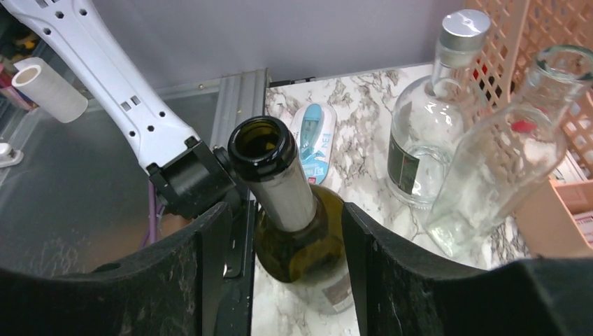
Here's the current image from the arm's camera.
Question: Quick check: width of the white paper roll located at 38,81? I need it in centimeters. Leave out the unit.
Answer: 6.8

